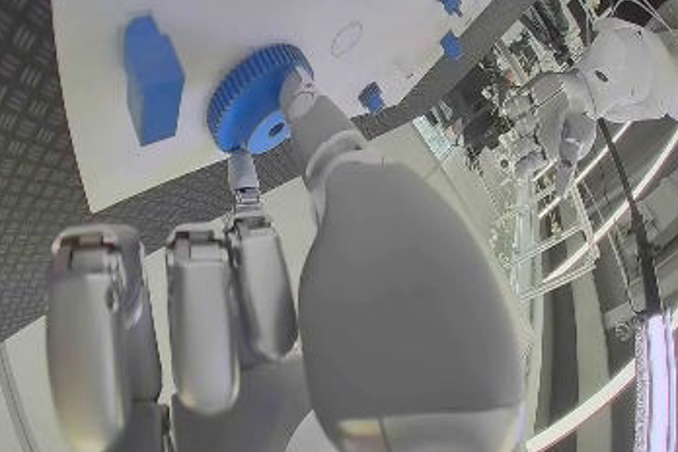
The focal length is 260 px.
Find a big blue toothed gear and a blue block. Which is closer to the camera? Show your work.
Big blue toothed gear: pixel (246, 112), depth ≈ 11.6 cm
Blue block: pixel (154, 73), depth ≈ 5.6 cm
Compare the depths: 5.6 < 11.6
Answer: blue block
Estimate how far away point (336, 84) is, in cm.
19.4
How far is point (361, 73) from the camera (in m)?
0.21
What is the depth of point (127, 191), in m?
0.13
